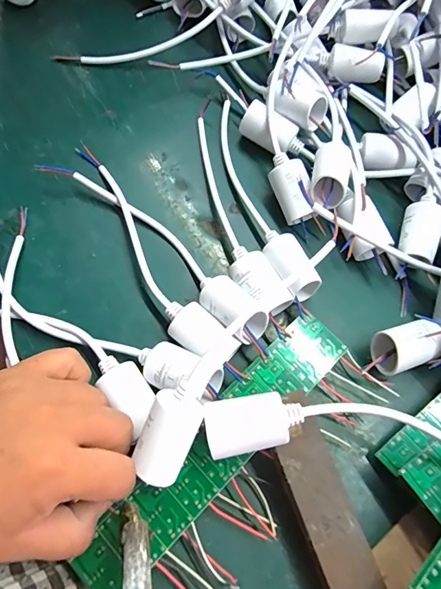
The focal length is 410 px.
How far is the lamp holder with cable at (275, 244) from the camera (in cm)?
31.8
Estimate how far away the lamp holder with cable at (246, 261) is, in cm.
31.3
